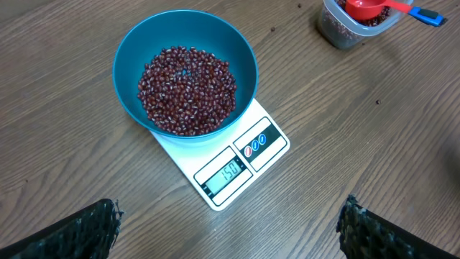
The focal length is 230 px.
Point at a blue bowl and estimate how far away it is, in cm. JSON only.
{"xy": [189, 28], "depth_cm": 31.1}
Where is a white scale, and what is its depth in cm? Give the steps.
Pixel: (223, 160)
Opposite edges: (184, 173), (264, 109)
Span in the image = sqrt((264 - 184)**2 + (173 - 109)**2) = 102 px
Actual span ~ 15.1 cm
Depth = focal length * actual span / span in the image = 230 * 15.1 / 102 = 34.0 cm
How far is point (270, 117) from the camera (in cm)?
35.7
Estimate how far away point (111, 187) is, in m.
0.32
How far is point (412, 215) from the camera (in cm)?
36.6
